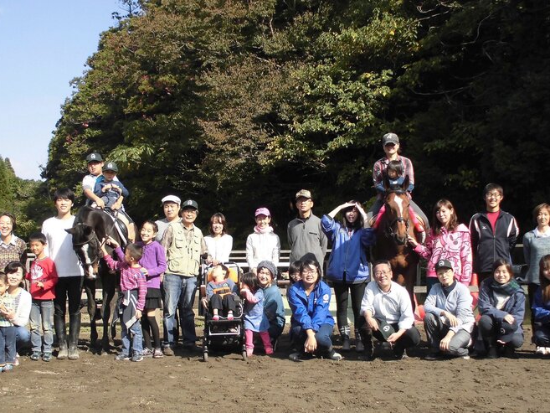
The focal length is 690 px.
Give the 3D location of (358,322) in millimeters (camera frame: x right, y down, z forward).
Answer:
(891, 1230, 7365)

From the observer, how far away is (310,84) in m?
20.3

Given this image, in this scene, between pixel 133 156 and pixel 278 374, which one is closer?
pixel 278 374

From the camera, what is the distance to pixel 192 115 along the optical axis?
23.9 meters

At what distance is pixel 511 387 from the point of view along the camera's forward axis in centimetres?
583

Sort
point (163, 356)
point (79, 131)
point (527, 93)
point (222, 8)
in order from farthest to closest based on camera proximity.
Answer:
point (79, 131)
point (222, 8)
point (527, 93)
point (163, 356)

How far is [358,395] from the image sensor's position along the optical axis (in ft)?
18.4

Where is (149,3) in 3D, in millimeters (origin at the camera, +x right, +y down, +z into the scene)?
(-5332, -8602, 29256)

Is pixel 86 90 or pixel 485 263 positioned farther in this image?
pixel 86 90

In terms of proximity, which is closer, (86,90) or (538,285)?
(538,285)

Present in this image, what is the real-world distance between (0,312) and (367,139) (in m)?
13.6

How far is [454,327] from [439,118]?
12100 millimetres

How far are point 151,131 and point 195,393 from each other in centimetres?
2114

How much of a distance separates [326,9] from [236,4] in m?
3.15

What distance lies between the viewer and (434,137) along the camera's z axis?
1800cm

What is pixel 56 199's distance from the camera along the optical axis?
296 inches

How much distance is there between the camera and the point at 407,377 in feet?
20.6

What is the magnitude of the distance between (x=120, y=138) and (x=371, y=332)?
25276 millimetres

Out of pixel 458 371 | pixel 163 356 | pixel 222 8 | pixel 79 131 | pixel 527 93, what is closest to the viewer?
pixel 458 371

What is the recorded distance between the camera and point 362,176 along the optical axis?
63.4ft

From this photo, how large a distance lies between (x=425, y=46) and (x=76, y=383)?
14.6m

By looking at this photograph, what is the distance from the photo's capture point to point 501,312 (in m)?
7.02

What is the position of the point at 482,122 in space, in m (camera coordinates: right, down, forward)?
(5.03, -2.03, 16.82)
